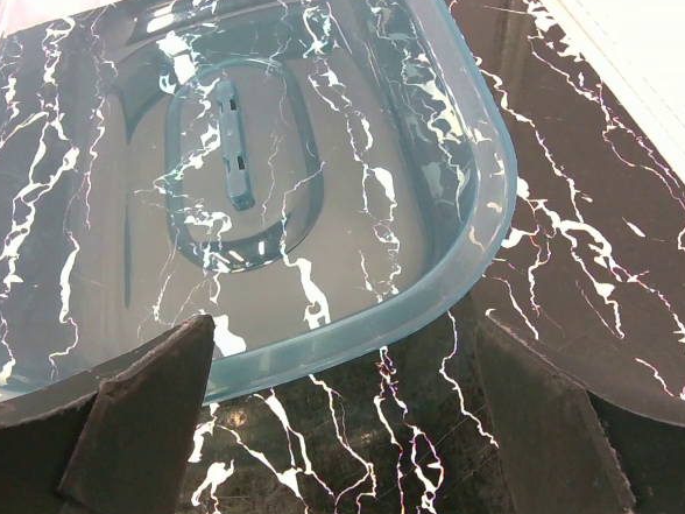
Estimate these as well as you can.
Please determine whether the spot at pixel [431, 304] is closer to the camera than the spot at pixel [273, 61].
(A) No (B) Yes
B

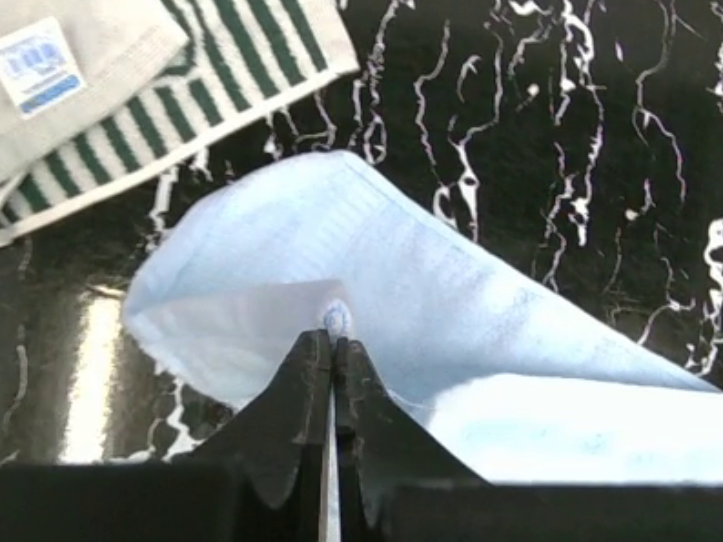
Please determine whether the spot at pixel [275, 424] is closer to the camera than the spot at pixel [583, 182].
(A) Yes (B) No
A

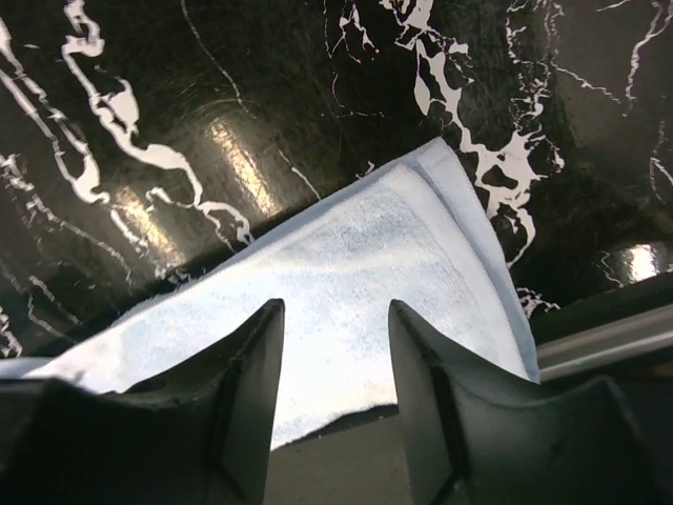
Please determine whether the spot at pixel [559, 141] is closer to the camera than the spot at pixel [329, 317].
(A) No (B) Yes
B

